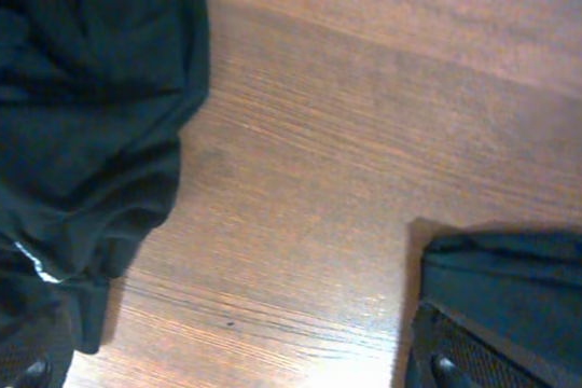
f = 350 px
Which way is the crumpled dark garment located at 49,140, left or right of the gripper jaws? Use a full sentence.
The crumpled dark garment located at 49,140 is positioned to the gripper's left.

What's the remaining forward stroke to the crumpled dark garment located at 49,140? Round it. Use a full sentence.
Measured along the approach axis, the fingertips are short of the crumpled dark garment located at 49,140 by 15 cm.

